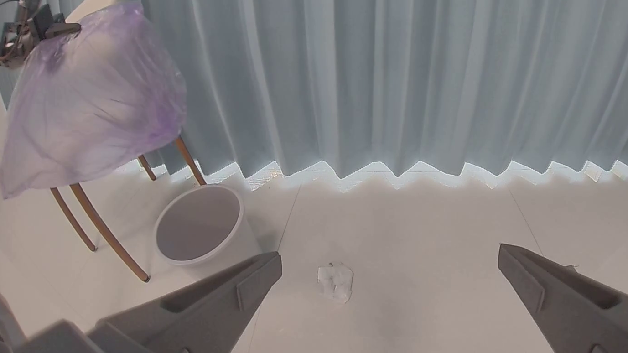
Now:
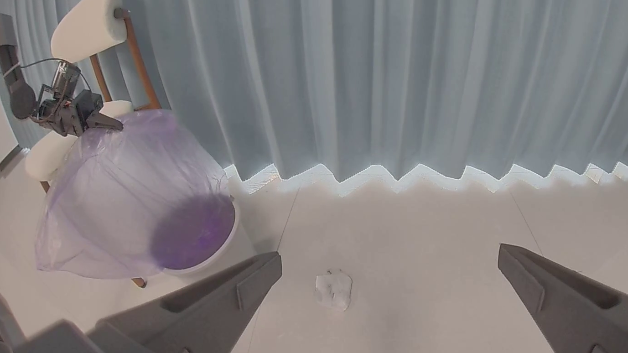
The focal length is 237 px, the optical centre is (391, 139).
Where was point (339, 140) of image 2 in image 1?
[341, 137]
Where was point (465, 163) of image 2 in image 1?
[464, 160]
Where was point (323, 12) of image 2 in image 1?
[325, 12]
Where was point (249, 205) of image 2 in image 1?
[252, 201]
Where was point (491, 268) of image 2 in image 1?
[491, 267]
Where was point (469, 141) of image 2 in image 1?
[468, 138]
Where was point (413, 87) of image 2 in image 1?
[413, 85]
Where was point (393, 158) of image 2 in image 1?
[393, 155]
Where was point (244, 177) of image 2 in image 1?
[246, 174]
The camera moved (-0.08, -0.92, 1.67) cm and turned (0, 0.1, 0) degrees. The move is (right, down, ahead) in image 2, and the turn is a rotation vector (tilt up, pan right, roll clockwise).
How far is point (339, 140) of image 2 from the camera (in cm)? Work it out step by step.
Match in image 1: (341, 137)
Lens distortion: small
Without the rotation = (341, 137) rotated by (0, -0.1, 0) degrees = (341, 137)
Disparity in y = 137 - 140 = -3 px, too small to triangulate
Depth by eye: about 74.3 cm
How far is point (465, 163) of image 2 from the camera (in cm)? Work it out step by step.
Match in image 1: (464, 160)
Lens distortion: small
Without the rotation = (464, 160) rotated by (0, -0.1, 0) degrees = (464, 160)
Disparity in y = 160 - 163 = -3 px, too small to triangulate
Depth by eye: about 82.2 cm
